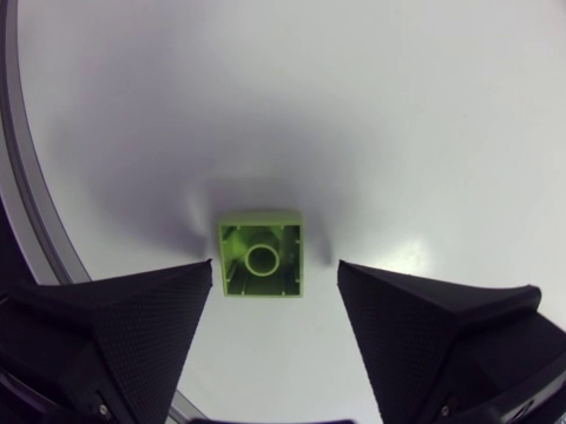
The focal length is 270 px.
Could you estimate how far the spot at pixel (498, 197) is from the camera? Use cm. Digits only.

11.6

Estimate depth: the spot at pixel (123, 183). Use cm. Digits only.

11.6

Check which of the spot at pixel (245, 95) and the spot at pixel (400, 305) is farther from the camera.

spot at pixel (245, 95)

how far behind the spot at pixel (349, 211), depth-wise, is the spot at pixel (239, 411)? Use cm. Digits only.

3.0

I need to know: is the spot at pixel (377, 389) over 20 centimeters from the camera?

No.

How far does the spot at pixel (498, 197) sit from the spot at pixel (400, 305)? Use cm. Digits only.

10.8

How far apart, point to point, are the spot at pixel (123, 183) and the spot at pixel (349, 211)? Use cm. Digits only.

11.0

